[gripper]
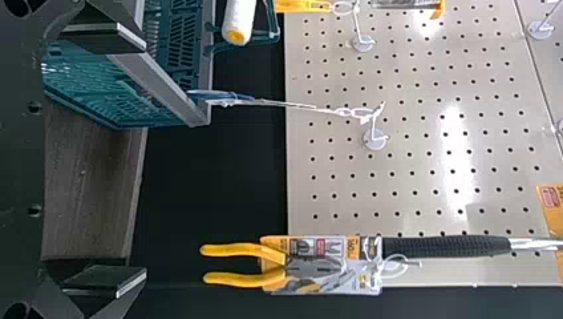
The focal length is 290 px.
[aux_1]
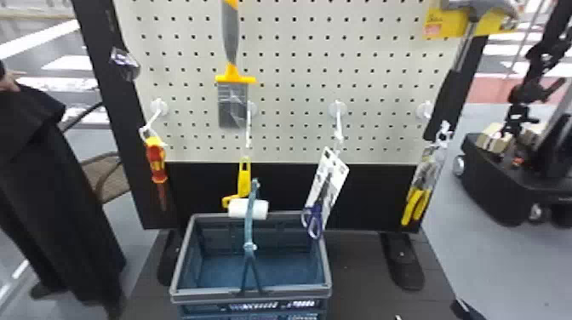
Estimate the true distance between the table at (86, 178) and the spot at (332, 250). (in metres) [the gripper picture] 0.345
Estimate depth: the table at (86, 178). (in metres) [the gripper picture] 0.396
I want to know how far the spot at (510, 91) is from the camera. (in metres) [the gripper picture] 0.445
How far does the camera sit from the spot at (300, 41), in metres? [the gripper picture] 0.509
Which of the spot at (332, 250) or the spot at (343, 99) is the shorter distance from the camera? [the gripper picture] spot at (332, 250)
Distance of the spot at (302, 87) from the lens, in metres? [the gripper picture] 0.482
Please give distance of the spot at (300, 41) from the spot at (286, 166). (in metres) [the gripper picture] 0.225
